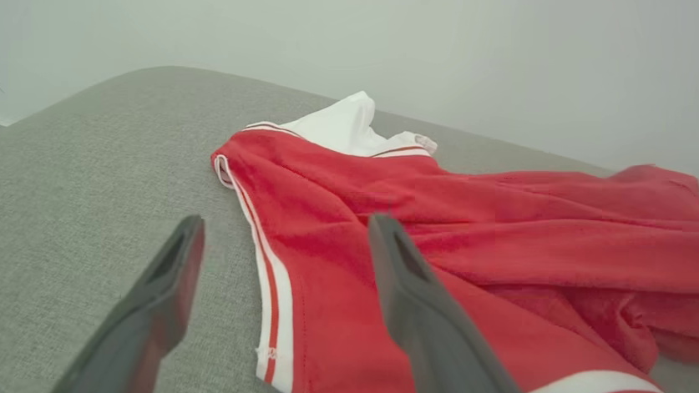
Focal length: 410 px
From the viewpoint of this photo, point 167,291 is 3 in away.
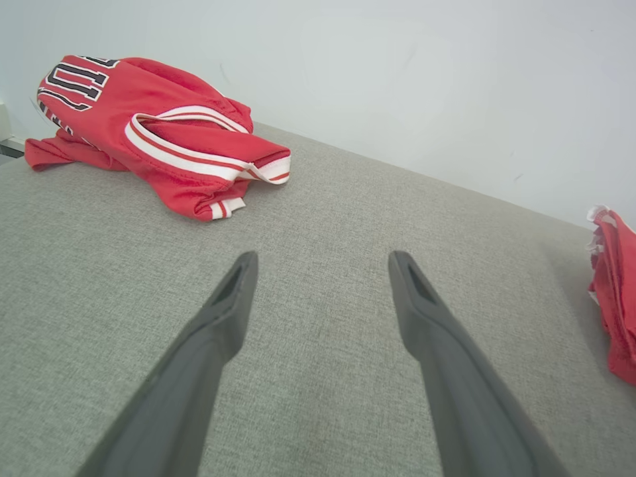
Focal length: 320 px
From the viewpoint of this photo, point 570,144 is 22 in away.
